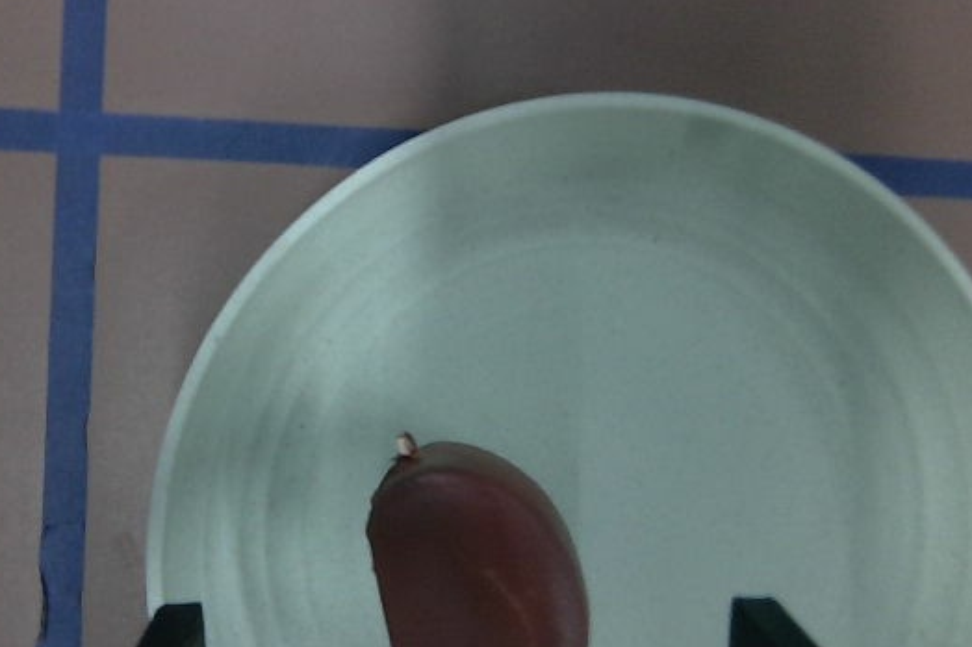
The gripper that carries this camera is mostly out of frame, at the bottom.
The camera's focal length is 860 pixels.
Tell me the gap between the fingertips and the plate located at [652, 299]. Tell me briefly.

Roughly 90 mm.

